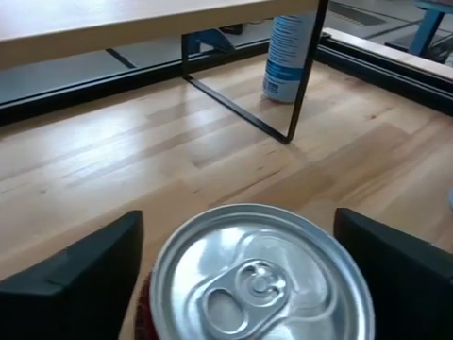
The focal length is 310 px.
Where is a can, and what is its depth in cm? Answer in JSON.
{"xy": [258, 279], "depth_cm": 7.6}
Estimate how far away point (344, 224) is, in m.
0.097
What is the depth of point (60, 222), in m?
0.243
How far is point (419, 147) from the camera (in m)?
0.343
